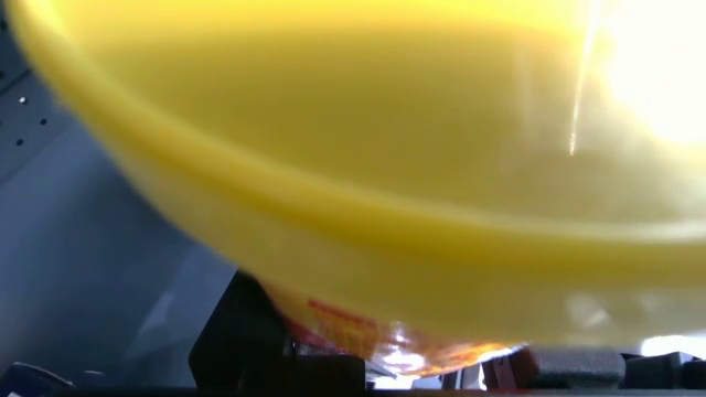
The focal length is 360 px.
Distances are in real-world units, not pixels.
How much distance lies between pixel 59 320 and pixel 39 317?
1.3 cm

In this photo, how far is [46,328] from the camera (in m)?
0.238

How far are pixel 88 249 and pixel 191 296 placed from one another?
0.086m

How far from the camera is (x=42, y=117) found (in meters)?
0.295

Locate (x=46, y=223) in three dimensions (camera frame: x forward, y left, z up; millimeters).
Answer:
(272, 232, -15)

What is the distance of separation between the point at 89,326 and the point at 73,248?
0.207ft

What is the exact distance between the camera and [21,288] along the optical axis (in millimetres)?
248

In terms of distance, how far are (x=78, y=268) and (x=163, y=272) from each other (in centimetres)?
5.9

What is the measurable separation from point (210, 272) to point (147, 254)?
49 millimetres

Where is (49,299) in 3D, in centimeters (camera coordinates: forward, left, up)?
(24.6, 20.9, -6.6)

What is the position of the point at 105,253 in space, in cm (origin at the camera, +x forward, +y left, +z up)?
(26.7, 18.4, -3.7)

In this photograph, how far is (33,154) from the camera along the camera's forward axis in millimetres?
295

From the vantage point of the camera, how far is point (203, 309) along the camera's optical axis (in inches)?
10.15

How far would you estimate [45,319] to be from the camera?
9.45 inches

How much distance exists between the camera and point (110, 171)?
0.988 ft

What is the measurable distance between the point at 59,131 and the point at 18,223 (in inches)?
3.42

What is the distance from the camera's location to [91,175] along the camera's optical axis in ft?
0.970

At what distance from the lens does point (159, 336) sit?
24.5 centimetres
